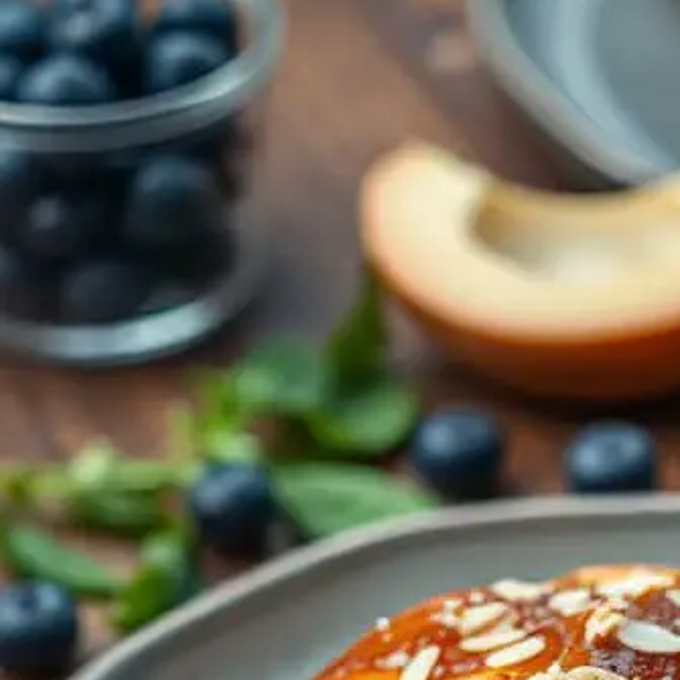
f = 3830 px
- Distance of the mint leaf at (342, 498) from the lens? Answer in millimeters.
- It's roughly 645mm from the lens.
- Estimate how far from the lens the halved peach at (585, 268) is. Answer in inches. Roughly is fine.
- The depth is 27in.
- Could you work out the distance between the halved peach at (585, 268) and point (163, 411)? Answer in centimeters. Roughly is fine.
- Roughly 8cm in a straight line.
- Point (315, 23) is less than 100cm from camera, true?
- Yes.
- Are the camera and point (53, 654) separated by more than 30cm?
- Yes.
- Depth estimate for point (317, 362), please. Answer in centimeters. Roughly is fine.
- 68cm or so.
